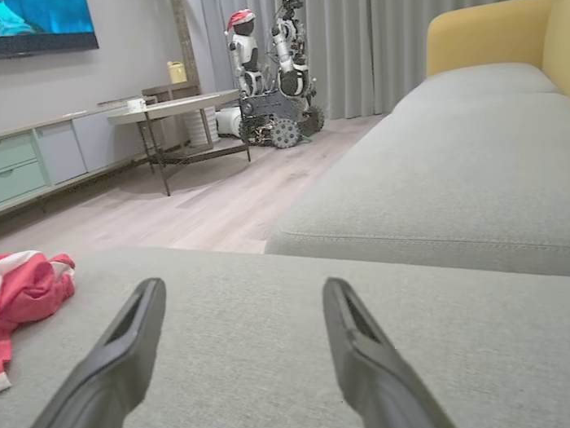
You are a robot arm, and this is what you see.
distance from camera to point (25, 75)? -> 230.2 centimetres.
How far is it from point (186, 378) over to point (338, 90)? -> 368.8 centimetres.
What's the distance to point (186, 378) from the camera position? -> 27.1 centimetres.
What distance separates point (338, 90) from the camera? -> 372.6 centimetres.
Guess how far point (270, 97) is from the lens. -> 307.4 centimetres.
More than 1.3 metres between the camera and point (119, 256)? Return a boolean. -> False
